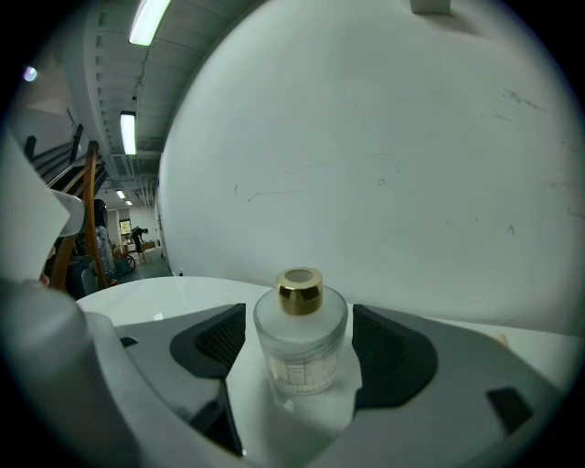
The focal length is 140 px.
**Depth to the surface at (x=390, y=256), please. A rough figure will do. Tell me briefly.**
15 centimetres or so.

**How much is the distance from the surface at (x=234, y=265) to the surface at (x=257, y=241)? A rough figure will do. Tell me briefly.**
Somewhere around 15 centimetres.

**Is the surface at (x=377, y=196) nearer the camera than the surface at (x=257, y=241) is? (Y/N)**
Y

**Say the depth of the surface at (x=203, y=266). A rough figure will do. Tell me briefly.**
Roughly 59 centimetres from the viewpoint.

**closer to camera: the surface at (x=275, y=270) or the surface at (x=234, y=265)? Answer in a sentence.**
The nearer one is the surface at (x=275, y=270).

